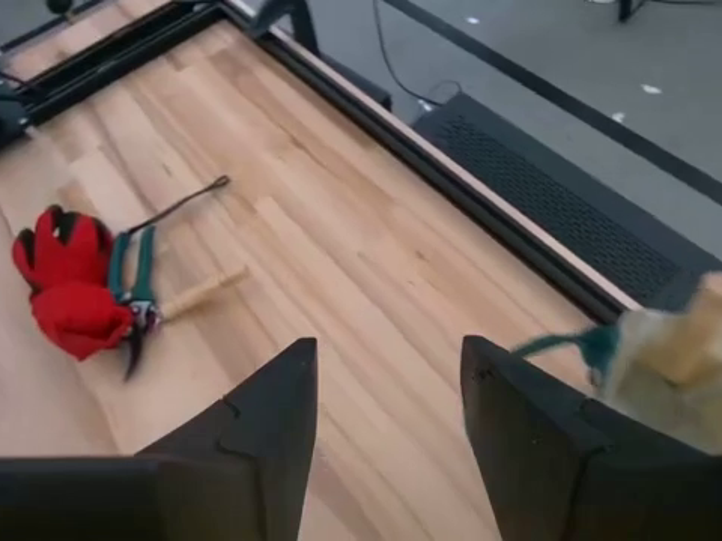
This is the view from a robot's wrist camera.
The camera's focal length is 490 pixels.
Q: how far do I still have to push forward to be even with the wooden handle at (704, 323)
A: around 5.4 in
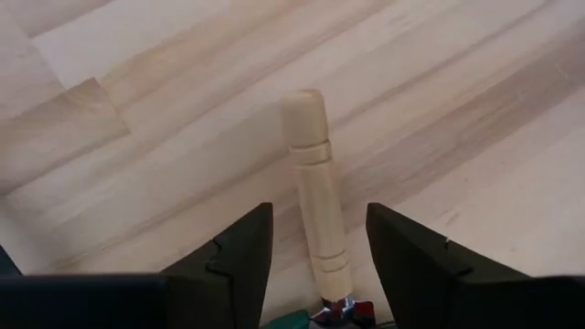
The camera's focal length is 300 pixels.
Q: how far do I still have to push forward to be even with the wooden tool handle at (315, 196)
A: around 0.5 in
